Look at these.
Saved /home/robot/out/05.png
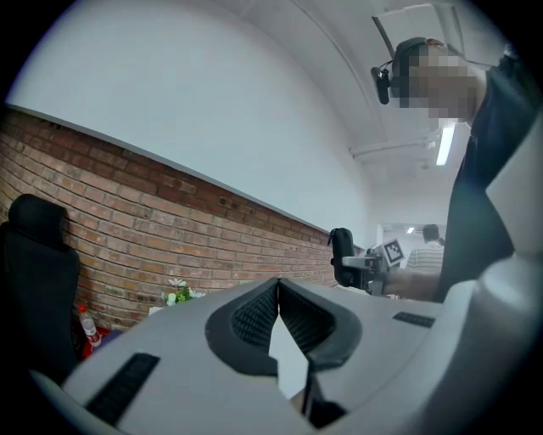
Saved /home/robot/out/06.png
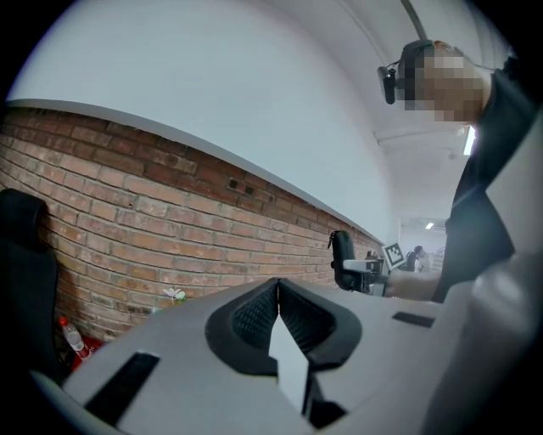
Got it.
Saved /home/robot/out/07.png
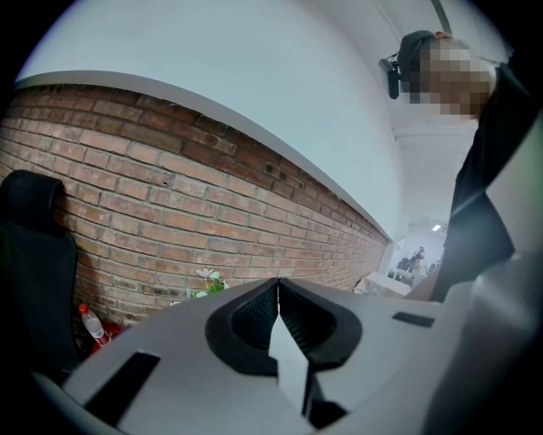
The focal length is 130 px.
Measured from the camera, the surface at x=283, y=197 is 590 mm away.
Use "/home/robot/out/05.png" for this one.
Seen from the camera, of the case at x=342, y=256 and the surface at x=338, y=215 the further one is the surface at x=338, y=215.
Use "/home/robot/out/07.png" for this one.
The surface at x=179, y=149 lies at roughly 340 mm from the camera.
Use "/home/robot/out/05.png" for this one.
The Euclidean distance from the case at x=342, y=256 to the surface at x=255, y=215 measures 614 mm.
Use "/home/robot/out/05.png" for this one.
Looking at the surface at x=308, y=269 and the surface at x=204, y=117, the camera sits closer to the surface at x=204, y=117.
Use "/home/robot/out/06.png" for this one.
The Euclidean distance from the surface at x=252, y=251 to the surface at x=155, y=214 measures 425 mm.
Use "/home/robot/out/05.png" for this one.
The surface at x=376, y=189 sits 2691 mm from the camera.
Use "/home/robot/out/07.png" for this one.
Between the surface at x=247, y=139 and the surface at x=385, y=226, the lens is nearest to the surface at x=247, y=139.
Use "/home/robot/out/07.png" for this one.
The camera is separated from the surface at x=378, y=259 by 2076 mm.
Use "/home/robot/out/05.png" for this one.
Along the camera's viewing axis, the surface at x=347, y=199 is 1556 mm out.
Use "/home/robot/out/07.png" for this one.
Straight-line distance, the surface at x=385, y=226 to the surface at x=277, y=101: 1754 mm.
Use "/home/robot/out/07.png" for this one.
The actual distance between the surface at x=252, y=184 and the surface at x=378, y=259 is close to 2894 mm.
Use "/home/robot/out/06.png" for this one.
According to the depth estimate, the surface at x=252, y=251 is 581 mm from the camera.
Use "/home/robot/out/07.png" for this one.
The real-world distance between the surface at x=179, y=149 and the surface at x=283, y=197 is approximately 459 mm.
